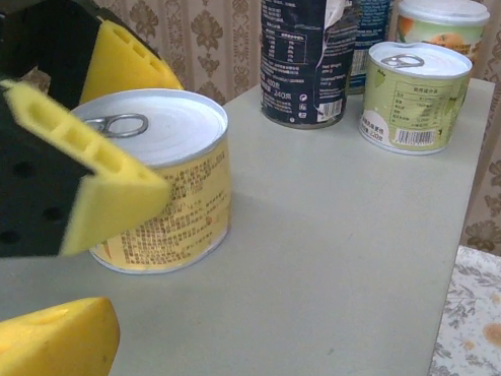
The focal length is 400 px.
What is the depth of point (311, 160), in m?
0.280
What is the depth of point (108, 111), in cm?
18.8
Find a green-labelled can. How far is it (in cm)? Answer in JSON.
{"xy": [416, 99], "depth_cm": 27.0}
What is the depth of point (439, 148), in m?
0.299
